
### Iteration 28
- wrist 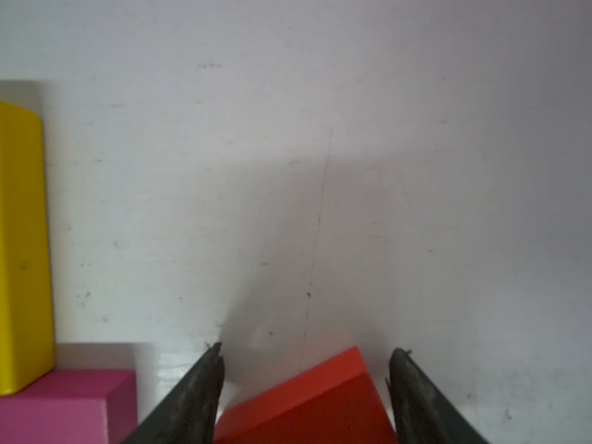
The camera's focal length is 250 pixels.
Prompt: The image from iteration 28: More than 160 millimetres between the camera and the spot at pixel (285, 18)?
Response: No.


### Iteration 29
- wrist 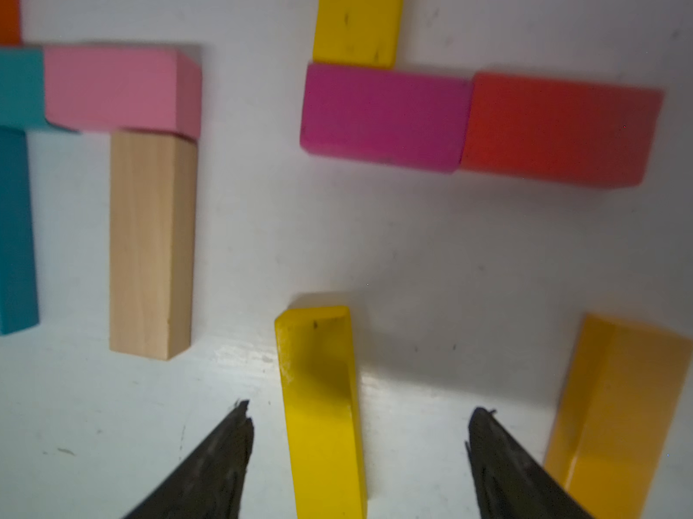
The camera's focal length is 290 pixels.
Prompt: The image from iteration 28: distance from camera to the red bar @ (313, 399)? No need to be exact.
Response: It's about 81 millimetres away.

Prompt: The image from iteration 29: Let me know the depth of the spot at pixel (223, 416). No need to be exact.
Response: Roughly 144 millimetres.


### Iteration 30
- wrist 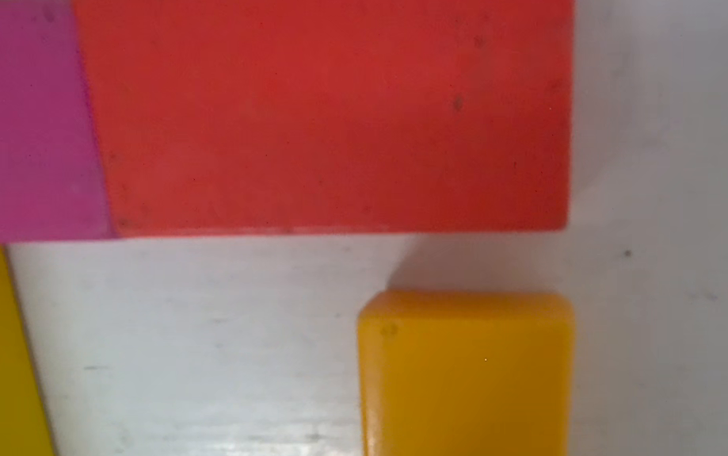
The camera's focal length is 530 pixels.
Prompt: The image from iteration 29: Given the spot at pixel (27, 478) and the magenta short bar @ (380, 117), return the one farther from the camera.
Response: the spot at pixel (27, 478)

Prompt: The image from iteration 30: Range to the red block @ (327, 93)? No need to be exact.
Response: Looks like 68 millimetres.

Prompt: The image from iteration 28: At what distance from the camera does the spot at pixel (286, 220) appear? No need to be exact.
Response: The spot at pixel (286, 220) sits about 95 millimetres away.

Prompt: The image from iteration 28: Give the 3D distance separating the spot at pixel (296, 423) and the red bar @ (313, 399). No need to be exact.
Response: 9 millimetres

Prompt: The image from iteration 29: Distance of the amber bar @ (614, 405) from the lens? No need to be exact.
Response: 106 millimetres from the camera.

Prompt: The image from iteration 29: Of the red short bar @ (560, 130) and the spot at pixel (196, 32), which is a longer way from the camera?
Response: The spot at pixel (196, 32) is the more distant one.

